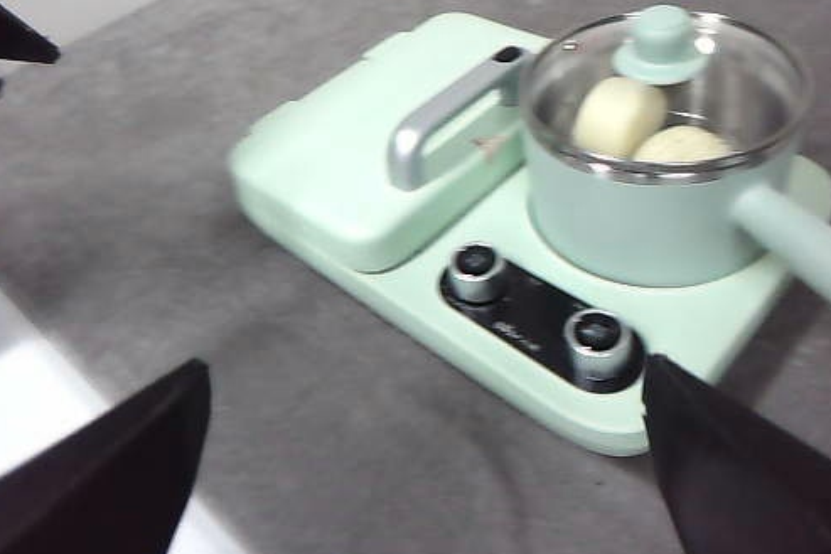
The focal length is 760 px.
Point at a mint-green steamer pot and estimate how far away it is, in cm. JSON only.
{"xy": [634, 223], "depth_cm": 41.1}
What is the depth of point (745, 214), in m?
0.403
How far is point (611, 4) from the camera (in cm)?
80.1
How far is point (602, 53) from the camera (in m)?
0.480
